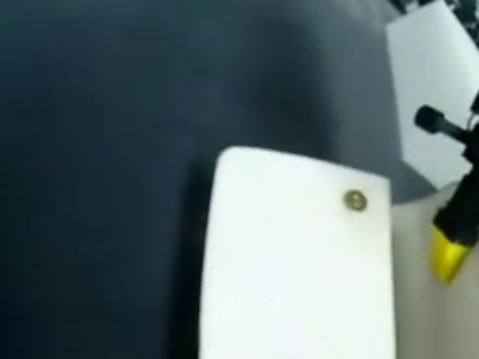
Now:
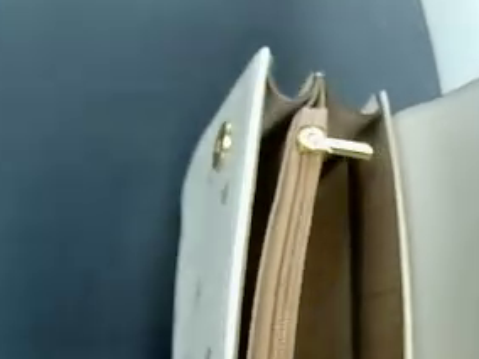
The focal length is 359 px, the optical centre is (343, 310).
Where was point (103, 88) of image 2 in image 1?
[174, 119]
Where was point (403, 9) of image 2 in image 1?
[375, 56]
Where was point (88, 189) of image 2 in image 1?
[172, 202]
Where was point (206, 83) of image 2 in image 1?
[246, 125]
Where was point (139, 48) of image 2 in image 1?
[196, 86]
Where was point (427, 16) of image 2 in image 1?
[392, 62]
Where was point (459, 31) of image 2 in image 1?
[419, 81]
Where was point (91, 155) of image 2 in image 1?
[172, 175]
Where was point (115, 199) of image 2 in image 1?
[192, 212]
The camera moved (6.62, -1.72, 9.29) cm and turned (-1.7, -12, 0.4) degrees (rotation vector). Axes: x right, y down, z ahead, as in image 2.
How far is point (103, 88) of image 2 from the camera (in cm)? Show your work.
In image 1: (174, 119)
Lens distortion: too large to triangulate
Depth ≈ 15.3 cm
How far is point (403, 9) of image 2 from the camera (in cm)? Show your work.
In image 1: (375, 56)
Lens distortion: too large to triangulate
Depth ≈ 37.6 cm
